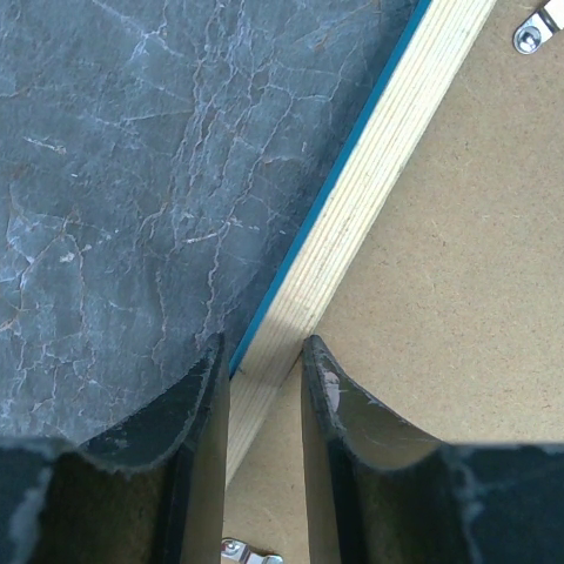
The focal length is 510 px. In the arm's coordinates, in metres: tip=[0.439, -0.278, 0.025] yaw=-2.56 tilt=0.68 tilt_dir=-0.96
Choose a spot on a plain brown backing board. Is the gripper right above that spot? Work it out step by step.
Plain brown backing board: pixel (543, 316)
Spot straight below the gripper: (265, 346)
Gap right in the image ≈ 0.084 m
Gap up in the image ≈ 0.007 m
Image right, in the arm's axes = (cos(yaw), sin(yaw)) = (cos(-2.56), sin(-2.56)) = (-0.836, -0.549)
Image up, in the arm's axes = (-sin(yaw), cos(yaw)) = (0.549, -0.836)
Move = gap right · image right + gap up · image up = 0.084 · (-0.836, -0.549) + 0.007 · (0.549, -0.836) = (-0.066, -0.052) m
Target = tip + move = (0.439, -0.278) + (-0.066, -0.052) = (0.373, -0.330) m
Length of the move = √((-0.066)² + (-0.052)²) = 0.084 m
Lined up (within 0.02 m)? 0.084 ≥ 0.02, so no
